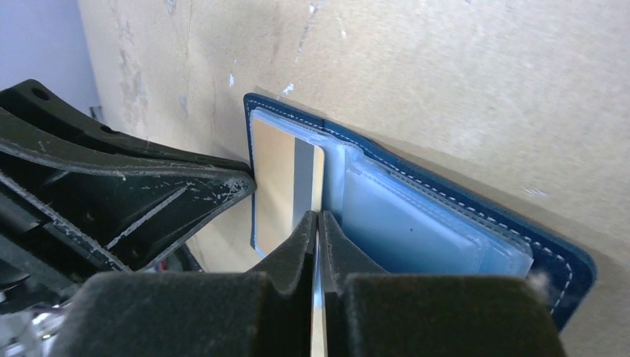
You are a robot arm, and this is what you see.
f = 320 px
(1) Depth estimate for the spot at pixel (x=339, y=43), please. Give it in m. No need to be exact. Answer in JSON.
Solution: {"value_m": 0.12}
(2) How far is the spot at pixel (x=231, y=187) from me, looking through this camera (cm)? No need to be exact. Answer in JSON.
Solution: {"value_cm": 18}
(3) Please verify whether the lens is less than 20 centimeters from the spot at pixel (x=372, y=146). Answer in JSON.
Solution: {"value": true}
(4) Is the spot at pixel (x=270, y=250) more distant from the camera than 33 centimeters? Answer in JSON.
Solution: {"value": false}
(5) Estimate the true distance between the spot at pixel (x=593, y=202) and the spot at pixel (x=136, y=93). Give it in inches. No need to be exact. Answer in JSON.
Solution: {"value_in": 15}
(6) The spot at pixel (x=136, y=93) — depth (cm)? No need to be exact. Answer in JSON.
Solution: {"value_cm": 34}
